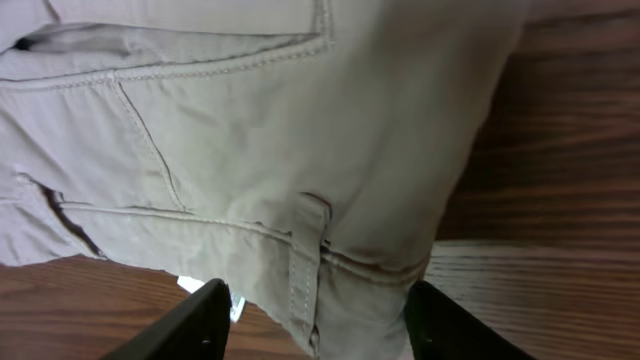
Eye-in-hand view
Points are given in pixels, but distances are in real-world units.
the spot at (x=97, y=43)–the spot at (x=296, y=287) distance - 10.3 centimetres
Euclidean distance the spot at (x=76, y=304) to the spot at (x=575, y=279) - 26.5 centimetres
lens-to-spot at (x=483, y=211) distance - 10.1 centimetres
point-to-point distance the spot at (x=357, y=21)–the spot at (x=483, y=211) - 6.8 centimetres
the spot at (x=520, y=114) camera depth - 8.8 centimetres
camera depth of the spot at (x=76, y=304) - 20.8 centimetres
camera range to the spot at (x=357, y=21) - 7.9 centimetres
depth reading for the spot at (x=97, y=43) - 10.3 centimetres
